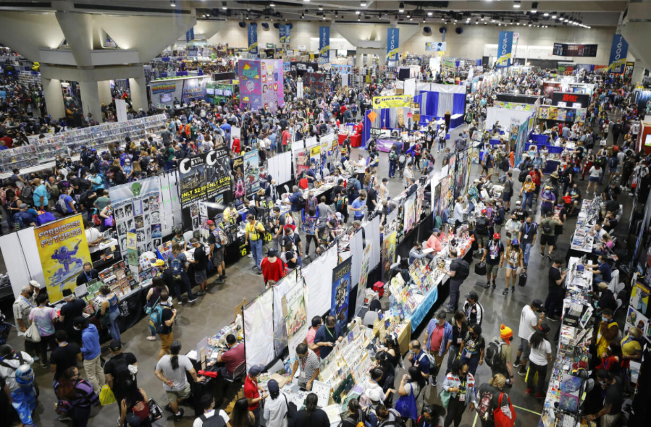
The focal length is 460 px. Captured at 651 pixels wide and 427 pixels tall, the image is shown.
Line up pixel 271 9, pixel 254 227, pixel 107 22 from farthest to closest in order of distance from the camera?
pixel 271 9 > pixel 107 22 > pixel 254 227

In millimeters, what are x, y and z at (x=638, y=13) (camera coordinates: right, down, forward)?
(13286, -8508, 19406)

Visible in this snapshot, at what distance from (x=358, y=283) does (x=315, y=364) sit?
2706 millimetres

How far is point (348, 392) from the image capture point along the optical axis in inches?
241

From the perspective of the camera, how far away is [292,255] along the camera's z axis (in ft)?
30.8

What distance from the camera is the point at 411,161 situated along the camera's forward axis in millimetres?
15664

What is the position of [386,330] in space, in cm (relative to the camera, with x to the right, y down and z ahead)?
(96, 185, 723)

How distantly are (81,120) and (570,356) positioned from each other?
76.5 feet

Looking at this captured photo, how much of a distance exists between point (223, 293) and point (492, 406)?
597cm

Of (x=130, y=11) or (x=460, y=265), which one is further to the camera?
(x=130, y=11)

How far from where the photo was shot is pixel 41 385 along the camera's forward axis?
712 cm

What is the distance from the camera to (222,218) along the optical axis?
10469 mm

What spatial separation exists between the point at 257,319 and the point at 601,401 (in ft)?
15.2

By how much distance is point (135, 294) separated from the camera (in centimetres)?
856

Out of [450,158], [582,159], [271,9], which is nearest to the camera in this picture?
[450,158]

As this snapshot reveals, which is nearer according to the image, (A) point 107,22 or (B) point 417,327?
(B) point 417,327

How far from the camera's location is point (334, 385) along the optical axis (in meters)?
5.90

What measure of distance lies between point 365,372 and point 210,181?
705 centimetres

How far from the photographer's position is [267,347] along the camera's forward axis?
22.5ft

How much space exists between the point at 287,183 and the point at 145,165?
4.56 metres

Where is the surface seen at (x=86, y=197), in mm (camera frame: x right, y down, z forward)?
(-6220, -408, 11914)

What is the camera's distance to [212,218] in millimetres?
10977

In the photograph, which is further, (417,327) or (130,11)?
(130,11)
